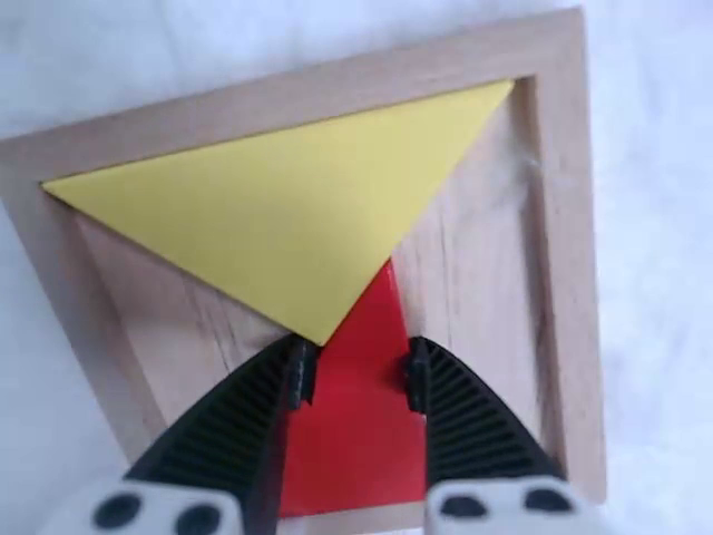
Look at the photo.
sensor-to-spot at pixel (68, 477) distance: 18.4 cm.
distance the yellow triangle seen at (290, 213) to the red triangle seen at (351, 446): 8.1 cm.
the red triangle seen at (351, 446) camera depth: 16.2 cm.
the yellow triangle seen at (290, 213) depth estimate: 12.9 cm.
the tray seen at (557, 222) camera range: 12.5 cm.
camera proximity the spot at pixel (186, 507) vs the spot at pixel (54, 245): The spot at pixel (186, 507).
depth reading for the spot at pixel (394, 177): 12.3 cm.
